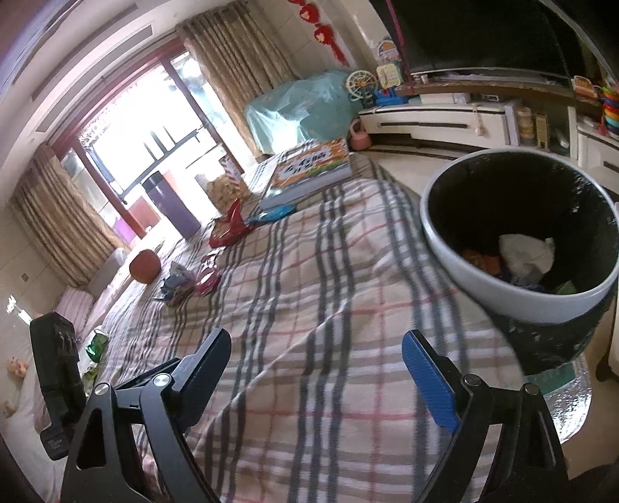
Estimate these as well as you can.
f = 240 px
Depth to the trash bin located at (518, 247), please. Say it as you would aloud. nineteen centimetres
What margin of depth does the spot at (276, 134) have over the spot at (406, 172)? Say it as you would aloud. fifty-nine centimetres
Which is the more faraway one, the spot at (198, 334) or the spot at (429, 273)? the spot at (198, 334)
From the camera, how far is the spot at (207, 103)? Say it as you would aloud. two hundred one centimetres
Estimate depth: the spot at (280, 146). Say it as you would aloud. one hundred ninety-three centimetres
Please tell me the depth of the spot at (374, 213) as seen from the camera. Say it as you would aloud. twenty-two centimetres
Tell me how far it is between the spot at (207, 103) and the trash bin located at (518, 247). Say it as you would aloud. two hundred ninety-four centimetres
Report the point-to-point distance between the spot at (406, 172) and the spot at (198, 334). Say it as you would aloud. one hundred thirty-six centimetres
